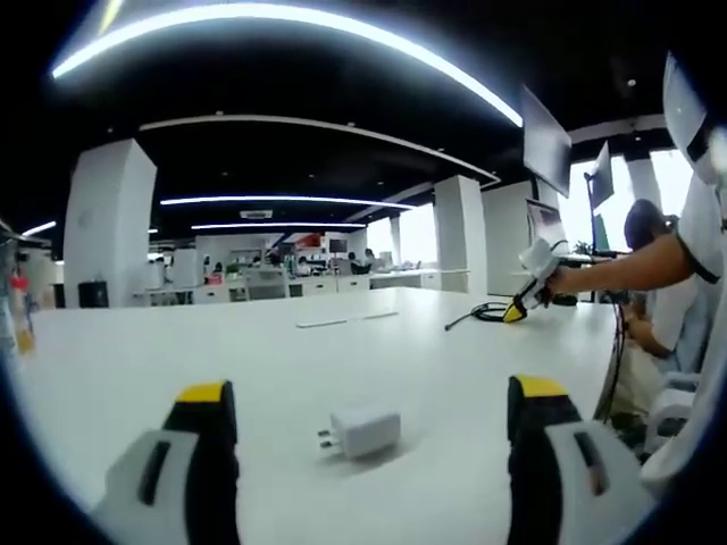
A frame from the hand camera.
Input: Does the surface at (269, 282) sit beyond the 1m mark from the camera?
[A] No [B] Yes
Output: [B]
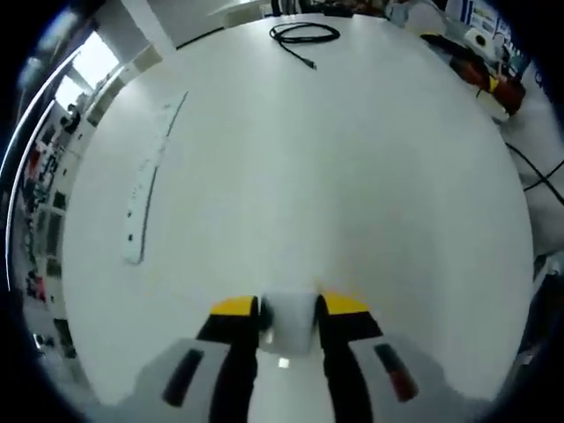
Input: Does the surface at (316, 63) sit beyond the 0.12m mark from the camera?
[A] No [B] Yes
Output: [B]
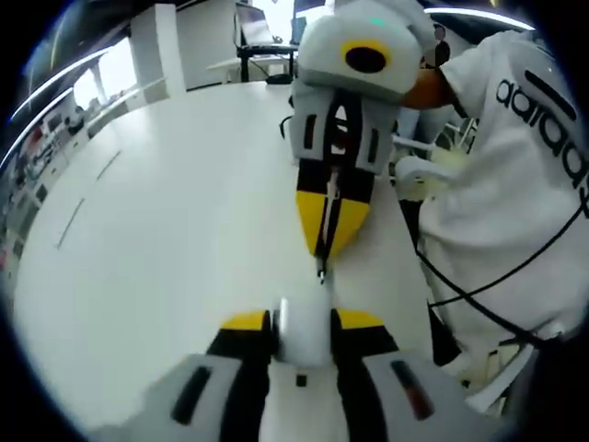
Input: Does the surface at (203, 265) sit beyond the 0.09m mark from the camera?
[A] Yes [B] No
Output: [A]
